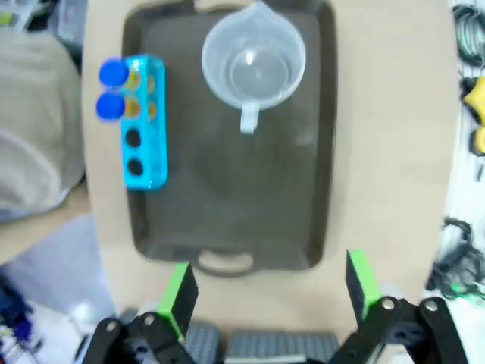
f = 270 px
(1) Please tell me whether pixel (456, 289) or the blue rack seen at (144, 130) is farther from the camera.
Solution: pixel (456, 289)
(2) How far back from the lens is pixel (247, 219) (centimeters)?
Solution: approximately 40.0 centimeters
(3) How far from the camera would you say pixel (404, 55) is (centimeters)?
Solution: approximately 31.3 centimeters
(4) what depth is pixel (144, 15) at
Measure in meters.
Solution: approximately 0.322 meters
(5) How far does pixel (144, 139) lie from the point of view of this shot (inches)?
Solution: approximately 12.7 inches
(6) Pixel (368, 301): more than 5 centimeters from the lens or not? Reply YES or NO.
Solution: YES
